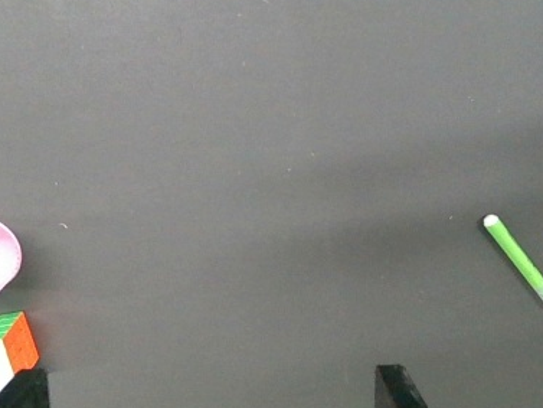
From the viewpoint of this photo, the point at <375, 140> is 561 mm away.
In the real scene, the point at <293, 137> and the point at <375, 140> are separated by 82 mm, point to point.
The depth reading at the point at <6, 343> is 553 mm.
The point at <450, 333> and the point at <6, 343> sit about 470 mm from each other.
